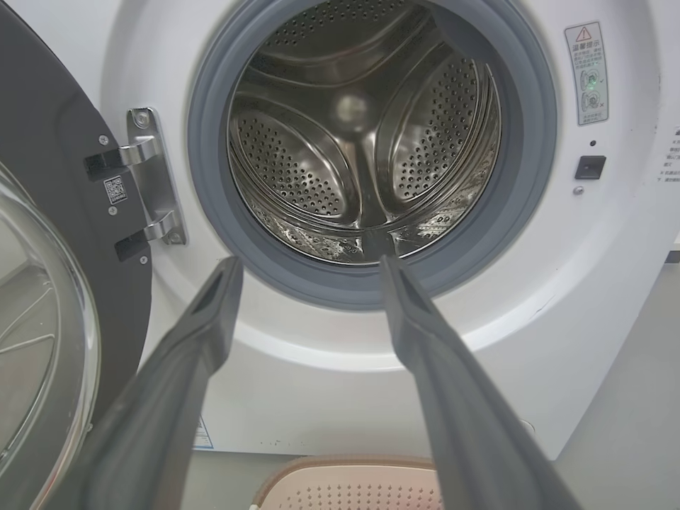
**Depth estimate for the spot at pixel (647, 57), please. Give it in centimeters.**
27.4

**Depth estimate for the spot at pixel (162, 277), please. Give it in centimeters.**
38.4

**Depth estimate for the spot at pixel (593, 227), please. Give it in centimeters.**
36.1

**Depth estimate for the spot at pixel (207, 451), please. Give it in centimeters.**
58.2

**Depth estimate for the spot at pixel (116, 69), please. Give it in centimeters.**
28.2

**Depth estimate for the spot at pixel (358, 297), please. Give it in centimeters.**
41.8

